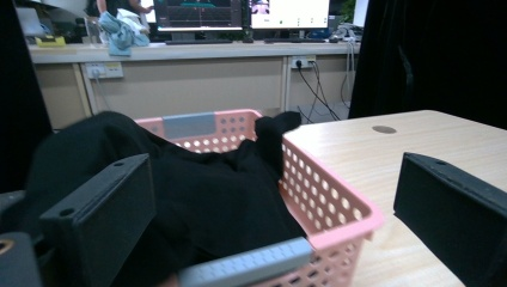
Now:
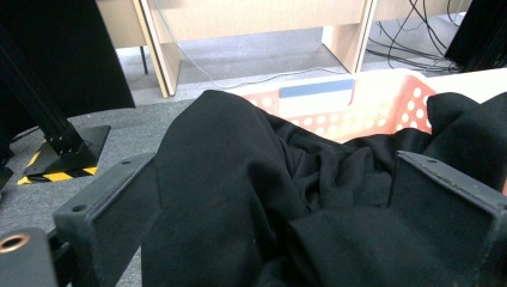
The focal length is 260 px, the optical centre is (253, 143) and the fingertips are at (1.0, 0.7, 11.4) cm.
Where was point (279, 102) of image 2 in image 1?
[164, 129]
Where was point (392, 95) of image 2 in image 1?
[242, 125]
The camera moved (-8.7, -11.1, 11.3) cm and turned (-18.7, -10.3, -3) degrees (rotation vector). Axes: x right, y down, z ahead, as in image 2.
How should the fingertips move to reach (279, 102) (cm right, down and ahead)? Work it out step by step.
Match in image 1: (164, 129)
Lens distortion: small
Without the rotation = (164, 129) rotated by (18.7, 10.3, 3) degrees = (213, 38)
Disparity in x = 213 - 279 = -66 px
Pixels from centre = 213 - 253 = -40 px
Depth = (focal length * move right - pixels from centre * move ahead) / disparity = (260 * (-8.7) - (-40) * 11.3) / (-66) = (-2262 - (-452)) / (-66) = -1810 / (-66) = 27.4 cm
Right of the camera = (x - centre x) * depth / focal length = (279 - 253) * 27.4 / 260 = 2.7 cm
Down from the camera = (y - centre y) * depth / focal length = (102 - 143) * 27.4 / 260 = -4.3 cm
Offset = (right, down, depth) - fingertips = (2.7, -4.3, 27.4) - (1.0, 0.7, 11.4) = (1.7, -5.0, 16.0) cm
Between the fingers? no
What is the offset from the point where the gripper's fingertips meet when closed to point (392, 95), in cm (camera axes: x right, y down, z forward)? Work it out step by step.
Match in image 1: (242, 125)
Lens distortion: small
Without the rotation = (242, 125) rotated by (18.7, 10.3, 3) degrees = (294, 34)
Disparity in x = 294 - 392 = -98 px
Pixels from centre = 294 - 253 = 41 px
Depth = (focal length * move right - pixels from centre * move ahead) / disparity = (260 * (-8.7) - 41 * 11.3) / (-98) = (-2262 - 463.3) / (-98) = -2725.3 / (-98) = 27.8 cm
Right of the camera: about 15.1 cm
Down from the camera: about -5.3 cm
Offset = (right, down, depth) - fingertips = (15.1, -5.3, 27.8) - (1.0, 0.7, 11.4) = (14.1, -6.0, 16.4) cm
Between the fingers? no
